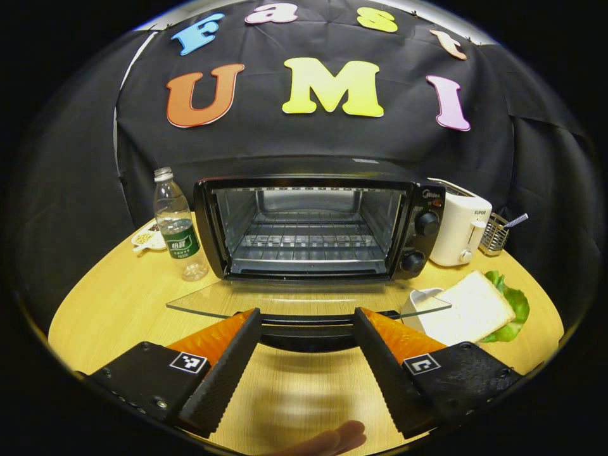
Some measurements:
Point <469, 201> closer than 10 centimetres to the lens?
No

Point <158, 301> closer than 10 centimetres to the lens?
No

Point <325, 342> closer than 30 centimetres to the lens?
Yes

Point <430, 197> closer than 53 centimetres to the lens?
Yes

Point <180, 139> closer than 100 centimetres to the lens?
Yes

Point <169, 128> closer than 37 centimetres to the lens?
No

Distance from point <158, 301> to point <180, 139> in cm?
About 59.5 centimetres

